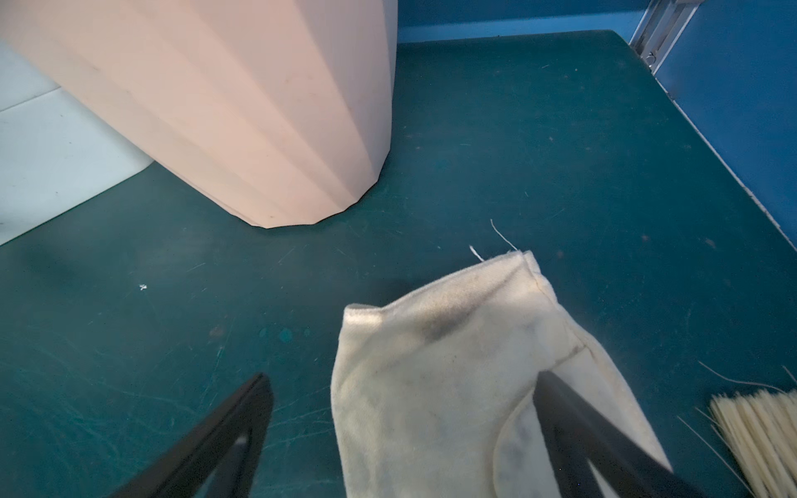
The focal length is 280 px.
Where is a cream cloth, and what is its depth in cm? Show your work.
Location: (453, 366)
Edge pixels: (335, 430), (608, 354)
Apparent span = √((608 − 335)² + (430 − 354)²) = 283 px
Actual span ≈ 14.8 cm
Distance = focal length × actual span / apparent span = 280 × 14.8 / 283 = 14.6 cm
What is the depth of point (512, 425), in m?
0.135
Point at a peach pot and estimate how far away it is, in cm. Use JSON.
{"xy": [258, 108], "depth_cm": 12.9}
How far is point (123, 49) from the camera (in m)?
0.100
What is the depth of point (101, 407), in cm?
15.9
